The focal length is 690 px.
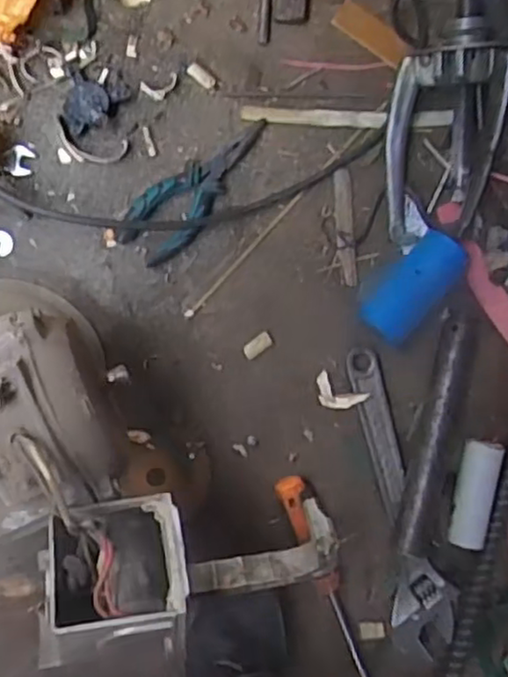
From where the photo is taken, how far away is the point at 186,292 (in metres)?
0.616

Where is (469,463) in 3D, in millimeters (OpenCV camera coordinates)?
(201, 116, 643)

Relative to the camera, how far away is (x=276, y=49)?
619 mm

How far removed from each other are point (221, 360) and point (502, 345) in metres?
0.263

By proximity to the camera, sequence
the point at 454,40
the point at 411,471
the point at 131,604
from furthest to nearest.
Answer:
the point at 411,471, the point at 454,40, the point at 131,604

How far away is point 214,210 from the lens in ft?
2.020

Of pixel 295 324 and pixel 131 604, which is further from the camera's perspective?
pixel 295 324

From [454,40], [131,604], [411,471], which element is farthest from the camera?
[411,471]

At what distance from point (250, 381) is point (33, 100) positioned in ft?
1.018

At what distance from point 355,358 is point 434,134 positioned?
0.229 metres

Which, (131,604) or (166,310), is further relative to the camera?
(166,310)

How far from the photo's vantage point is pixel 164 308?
61.4cm

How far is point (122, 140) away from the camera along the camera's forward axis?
59.8cm

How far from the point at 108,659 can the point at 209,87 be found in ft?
1.706

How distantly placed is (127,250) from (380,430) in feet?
0.928

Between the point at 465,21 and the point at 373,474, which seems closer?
the point at 465,21

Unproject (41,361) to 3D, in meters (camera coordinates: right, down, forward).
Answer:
(-0.133, 0.014, 0.433)

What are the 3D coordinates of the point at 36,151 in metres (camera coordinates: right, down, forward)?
(-0.188, -0.162, 0.589)

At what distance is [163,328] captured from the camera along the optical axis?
24.20 inches

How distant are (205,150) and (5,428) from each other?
12.16 inches

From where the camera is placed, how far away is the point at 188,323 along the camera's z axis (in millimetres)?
617

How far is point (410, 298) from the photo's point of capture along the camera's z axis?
2.008 feet

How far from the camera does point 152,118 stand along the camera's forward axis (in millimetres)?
603
